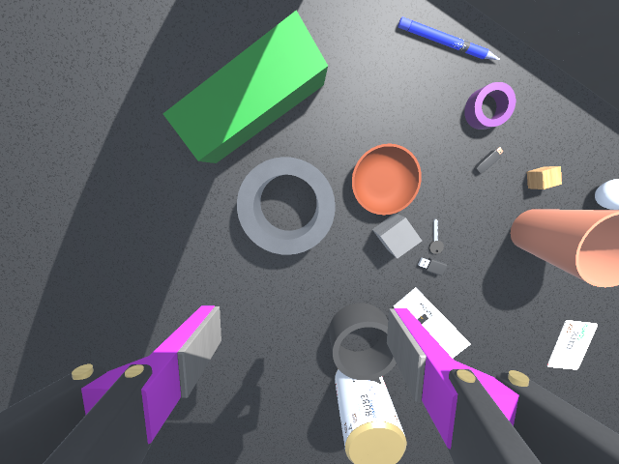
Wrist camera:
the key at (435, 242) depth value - 13.7 inches
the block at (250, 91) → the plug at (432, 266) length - 12.5 inches
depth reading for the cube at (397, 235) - 12.1 inches
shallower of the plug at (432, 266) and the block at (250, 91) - The block
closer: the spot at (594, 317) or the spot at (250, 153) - The spot at (250, 153)
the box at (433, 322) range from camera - 12.0 inches
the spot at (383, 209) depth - 12.7 inches
